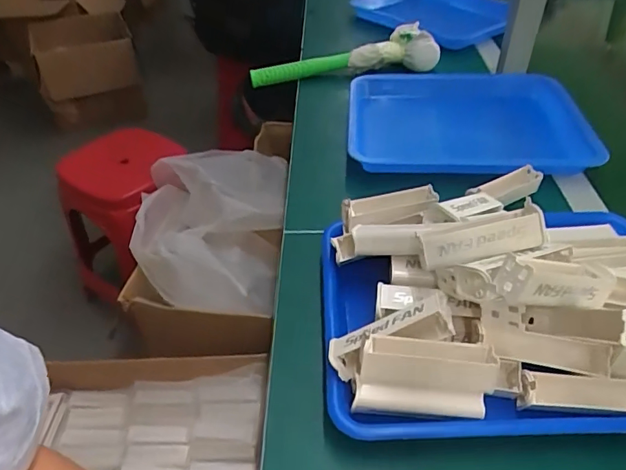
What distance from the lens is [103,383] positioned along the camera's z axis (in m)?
0.837

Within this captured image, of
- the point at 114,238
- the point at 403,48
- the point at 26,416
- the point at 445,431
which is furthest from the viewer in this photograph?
the point at 114,238

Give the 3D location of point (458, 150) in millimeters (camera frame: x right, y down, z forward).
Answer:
(261, -151, 877)

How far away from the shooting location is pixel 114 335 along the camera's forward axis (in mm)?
1020

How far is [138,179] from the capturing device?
1187mm

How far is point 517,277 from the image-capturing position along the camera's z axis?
1.138 ft

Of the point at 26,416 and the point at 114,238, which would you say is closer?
the point at 26,416

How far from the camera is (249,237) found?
109.0 centimetres

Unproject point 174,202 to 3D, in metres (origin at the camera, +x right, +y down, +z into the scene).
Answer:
(-0.324, -0.075, 1.149)

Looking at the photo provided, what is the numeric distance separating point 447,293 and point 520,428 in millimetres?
118

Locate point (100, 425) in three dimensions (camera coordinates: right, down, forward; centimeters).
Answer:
(-35.1, 31.5, 81.0)

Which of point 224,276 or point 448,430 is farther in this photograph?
point 224,276

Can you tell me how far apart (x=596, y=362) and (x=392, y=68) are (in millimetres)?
610

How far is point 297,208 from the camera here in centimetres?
92.7

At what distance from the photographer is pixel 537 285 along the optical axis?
0.348m

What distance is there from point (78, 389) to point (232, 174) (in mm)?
627

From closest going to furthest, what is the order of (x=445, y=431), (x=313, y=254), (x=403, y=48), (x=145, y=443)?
(x=445, y=431) < (x=313, y=254) < (x=145, y=443) < (x=403, y=48)

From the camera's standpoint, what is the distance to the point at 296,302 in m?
0.562

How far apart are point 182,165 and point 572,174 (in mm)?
781

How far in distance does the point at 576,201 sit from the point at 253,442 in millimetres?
597

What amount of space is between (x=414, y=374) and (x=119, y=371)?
616mm

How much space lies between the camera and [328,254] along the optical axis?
0.526 meters

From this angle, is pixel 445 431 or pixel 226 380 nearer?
pixel 445 431
